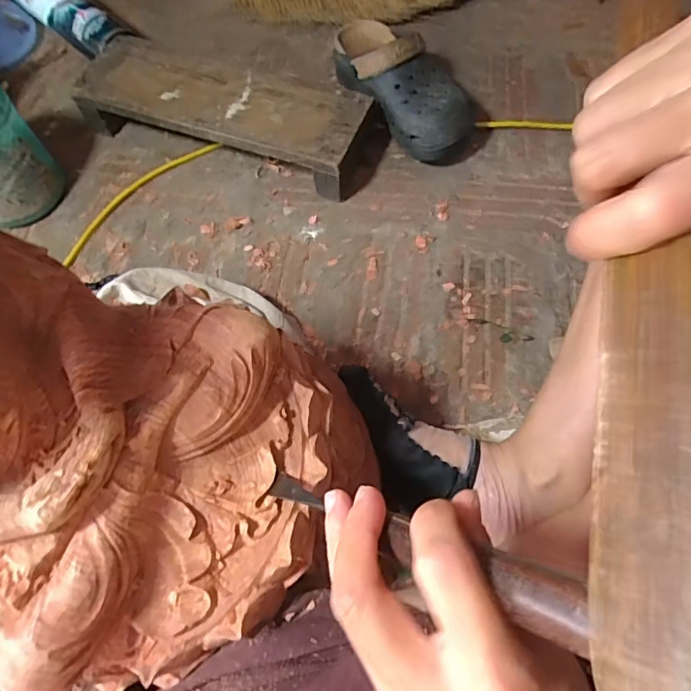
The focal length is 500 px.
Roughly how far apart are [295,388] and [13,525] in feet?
0.49

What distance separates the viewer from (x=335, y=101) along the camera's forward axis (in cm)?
53.2

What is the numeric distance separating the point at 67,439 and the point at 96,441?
0.03 meters

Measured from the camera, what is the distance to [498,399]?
456 mm

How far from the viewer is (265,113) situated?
530mm

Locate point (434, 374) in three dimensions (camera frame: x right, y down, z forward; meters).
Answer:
(0.084, 0.027, 0.469)

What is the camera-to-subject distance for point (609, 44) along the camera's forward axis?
24.89 inches

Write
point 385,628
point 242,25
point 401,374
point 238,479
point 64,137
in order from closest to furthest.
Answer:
1. point 385,628
2. point 238,479
3. point 401,374
4. point 64,137
5. point 242,25

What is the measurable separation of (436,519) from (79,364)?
18.9 centimetres

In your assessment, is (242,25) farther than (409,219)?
Yes

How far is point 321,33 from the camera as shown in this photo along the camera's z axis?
651 millimetres

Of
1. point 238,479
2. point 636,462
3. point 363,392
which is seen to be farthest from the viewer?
point 363,392

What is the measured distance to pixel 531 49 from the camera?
621 millimetres

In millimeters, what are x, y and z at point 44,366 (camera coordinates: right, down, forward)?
(-153, 11, 254)

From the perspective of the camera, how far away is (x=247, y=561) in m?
0.27

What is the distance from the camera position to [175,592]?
262 millimetres

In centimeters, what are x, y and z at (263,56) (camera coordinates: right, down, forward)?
(-10.5, -37.1, 63.9)

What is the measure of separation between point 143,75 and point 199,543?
1.715 ft

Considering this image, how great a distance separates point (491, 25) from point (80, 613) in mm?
749

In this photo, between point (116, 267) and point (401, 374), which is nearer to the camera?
point (401, 374)

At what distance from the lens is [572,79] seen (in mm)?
616

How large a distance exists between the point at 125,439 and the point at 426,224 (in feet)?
1.29

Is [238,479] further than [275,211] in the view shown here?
No
